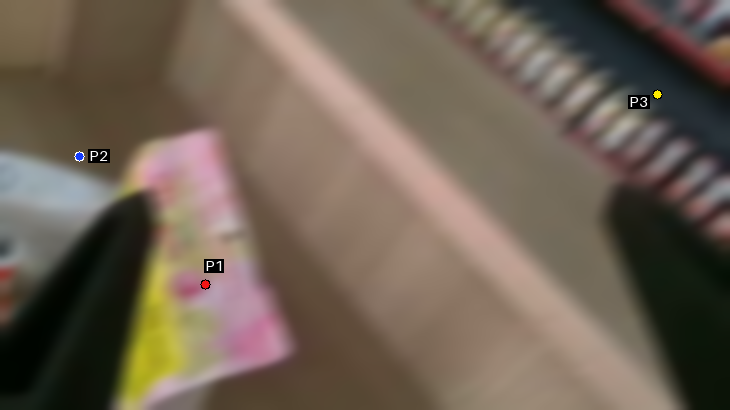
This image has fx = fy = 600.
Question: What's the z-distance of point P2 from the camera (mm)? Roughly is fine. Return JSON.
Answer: {"value_mm": 577}

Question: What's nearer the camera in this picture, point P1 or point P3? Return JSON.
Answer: {"value": "point P1"}

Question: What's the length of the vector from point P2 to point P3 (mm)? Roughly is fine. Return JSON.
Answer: {"value_mm": 1930}

